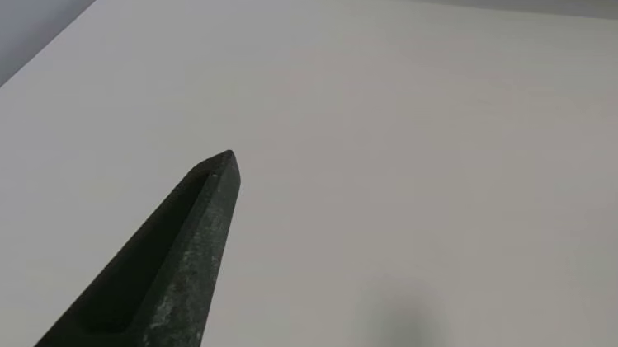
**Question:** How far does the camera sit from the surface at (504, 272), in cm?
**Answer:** 21.8 centimetres

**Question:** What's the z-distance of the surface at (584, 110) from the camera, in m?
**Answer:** 0.297 metres

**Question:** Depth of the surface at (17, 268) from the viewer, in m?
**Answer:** 0.237 metres

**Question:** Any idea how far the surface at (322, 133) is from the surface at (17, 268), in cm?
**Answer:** 15.1 centimetres

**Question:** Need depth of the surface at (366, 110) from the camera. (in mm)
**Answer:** 306 millimetres

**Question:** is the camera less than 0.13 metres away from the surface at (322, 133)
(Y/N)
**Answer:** N

